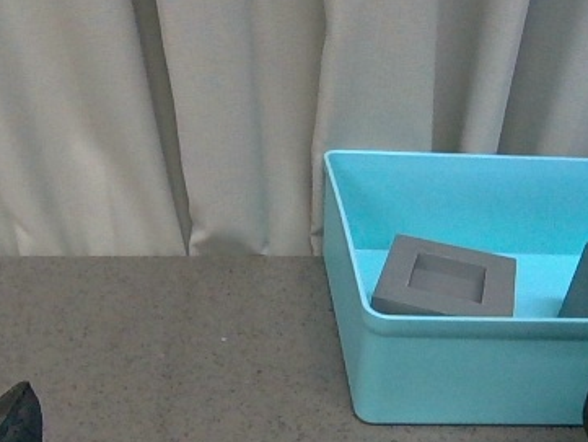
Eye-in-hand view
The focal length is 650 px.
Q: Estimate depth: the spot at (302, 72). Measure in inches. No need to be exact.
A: 22in
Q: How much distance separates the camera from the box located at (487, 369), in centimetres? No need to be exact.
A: 42cm
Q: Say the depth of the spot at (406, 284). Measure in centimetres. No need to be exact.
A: 45cm
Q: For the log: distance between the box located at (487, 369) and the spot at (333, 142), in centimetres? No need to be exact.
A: 25cm
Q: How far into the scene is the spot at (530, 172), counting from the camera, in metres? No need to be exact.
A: 0.62m
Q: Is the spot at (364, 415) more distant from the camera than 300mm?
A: yes
